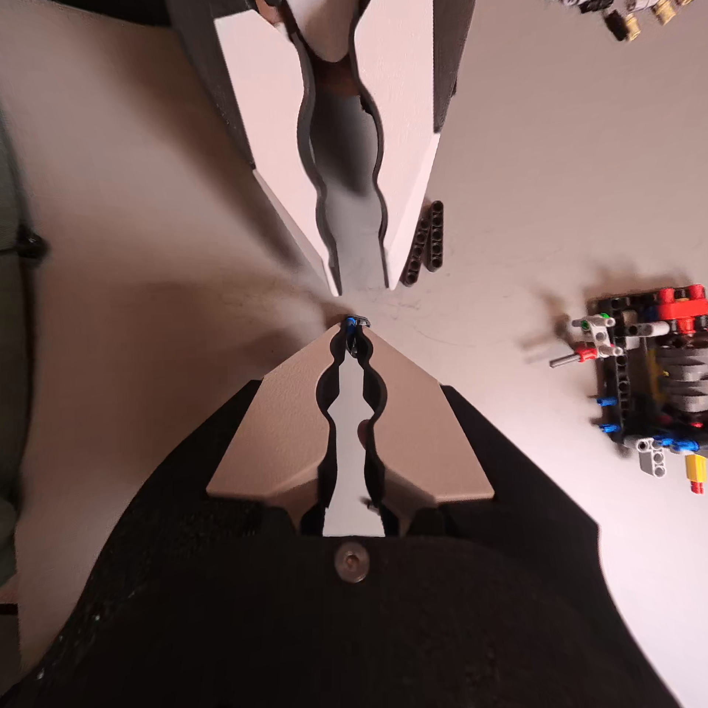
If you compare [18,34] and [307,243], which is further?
[18,34]

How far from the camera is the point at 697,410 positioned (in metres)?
0.152

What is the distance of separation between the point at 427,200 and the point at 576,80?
0.375 ft

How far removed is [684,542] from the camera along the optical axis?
7.21 inches

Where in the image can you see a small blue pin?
(349,321)

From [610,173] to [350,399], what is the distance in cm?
20.8

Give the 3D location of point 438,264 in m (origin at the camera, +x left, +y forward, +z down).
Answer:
(-0.050, 0.176, -0.053)

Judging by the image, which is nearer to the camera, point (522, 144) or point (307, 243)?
point (307, 243)

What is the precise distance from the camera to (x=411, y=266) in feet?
0.579

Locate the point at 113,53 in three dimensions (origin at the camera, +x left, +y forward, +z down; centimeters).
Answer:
(14.3, 17.7, -17.9)

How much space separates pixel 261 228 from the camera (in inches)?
7.07

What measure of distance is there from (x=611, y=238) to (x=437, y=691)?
23.4cm

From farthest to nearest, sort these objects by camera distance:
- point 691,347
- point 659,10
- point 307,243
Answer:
1. point 659,10
2. point 691,347
3. point 307,243

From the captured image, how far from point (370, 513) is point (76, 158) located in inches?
10.93

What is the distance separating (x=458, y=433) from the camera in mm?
78

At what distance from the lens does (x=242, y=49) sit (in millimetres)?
97

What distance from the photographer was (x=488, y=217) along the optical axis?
18.0cm

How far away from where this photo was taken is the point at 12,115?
0.177 meters
